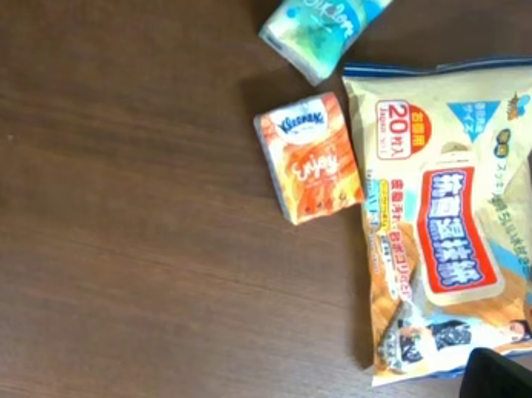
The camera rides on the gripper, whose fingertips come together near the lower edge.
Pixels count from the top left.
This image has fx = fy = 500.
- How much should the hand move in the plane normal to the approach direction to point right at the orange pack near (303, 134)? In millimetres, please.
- The sideways and vertical offset from the gripper's axis to the orange pack near (303, 134) is 51 millimetres right and 26 millimetres down.
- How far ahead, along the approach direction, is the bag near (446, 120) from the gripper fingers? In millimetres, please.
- Projected onto the approach axis, the distance from the fingertips to the bag near (446, 120) comes to 240 millimetres.
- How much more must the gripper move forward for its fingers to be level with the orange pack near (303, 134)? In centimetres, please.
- Depth-wise, along the approach, the orange pack near (303, 134) lies in front of the fingers by 22.8 centimetres.
